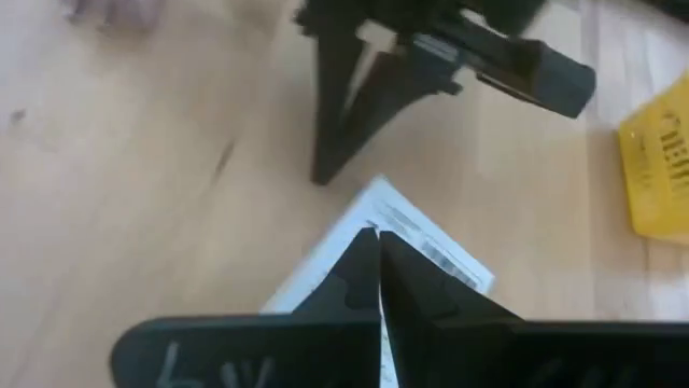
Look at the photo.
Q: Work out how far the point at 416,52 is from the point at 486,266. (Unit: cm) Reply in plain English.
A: Measured in 3D, the distance from the point at 416,52 to the point at 486,266 is 12.8 cm.
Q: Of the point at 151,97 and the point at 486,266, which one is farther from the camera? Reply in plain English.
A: Of the point at 486,266 and the point at 151,97, the camera is farther from the point at 486,266.
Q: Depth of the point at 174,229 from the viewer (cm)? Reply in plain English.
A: Looking through the camera, the point at 174,229 is about 15.2 cm away.
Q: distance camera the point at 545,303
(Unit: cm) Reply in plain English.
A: In this image, the depth of the point at 545,303 is roughly 20.4 cm.
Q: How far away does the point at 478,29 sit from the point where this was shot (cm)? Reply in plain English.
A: Judging by eye, the point at 478,29 is 13.7 cm from the camera.
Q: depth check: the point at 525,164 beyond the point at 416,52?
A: yes
